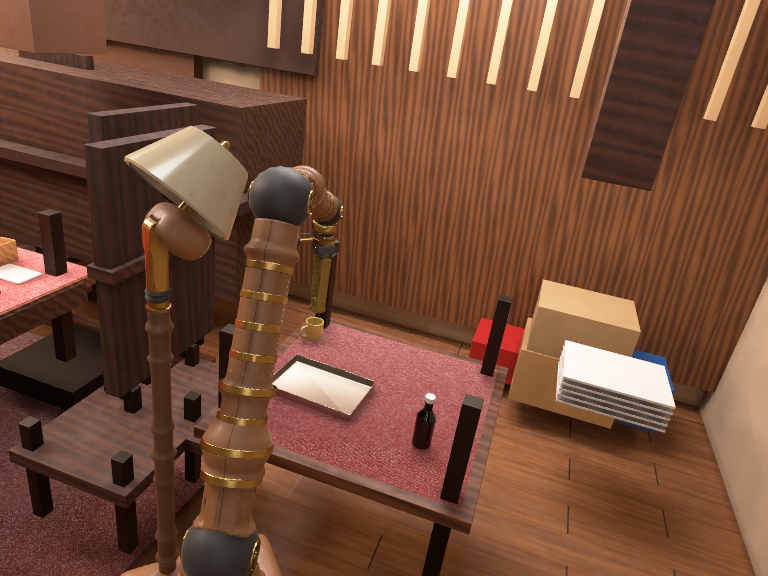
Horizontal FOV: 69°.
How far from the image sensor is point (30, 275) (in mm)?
2318

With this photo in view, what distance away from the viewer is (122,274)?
143.4 cm

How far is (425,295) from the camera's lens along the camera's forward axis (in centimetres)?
375.3

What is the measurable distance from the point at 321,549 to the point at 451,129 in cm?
234.3

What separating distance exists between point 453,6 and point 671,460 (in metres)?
2.75

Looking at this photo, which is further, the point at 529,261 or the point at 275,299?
the point at 529,261

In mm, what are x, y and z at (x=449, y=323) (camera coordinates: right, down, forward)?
(460, 249, 3939)

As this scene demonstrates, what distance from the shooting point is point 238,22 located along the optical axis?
341.7 cm

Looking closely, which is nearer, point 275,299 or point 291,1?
point 275,299

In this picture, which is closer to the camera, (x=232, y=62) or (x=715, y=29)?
(x=715, y=29)

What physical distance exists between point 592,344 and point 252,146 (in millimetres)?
1960

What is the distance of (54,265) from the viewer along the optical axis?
2.35 meters

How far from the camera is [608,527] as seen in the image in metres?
2.55

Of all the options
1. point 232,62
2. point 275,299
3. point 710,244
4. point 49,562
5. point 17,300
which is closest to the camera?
point 275,299

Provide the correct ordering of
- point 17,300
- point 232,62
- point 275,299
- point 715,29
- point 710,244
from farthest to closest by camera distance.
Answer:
point 232,62, point 710,244, point 715,29, point 17,300, point 275,299

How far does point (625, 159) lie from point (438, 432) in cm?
106.0

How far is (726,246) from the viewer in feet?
10.10

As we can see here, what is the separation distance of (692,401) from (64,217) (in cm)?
394.3

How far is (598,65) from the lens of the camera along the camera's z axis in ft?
9.70

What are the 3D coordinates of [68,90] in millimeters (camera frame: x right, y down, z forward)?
(-1571, -983, 2791)

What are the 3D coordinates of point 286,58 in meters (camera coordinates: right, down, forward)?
(-0.592, -1.394, 3.404)

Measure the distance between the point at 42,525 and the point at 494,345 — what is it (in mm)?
1856

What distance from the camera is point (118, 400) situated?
212.8 centimetres
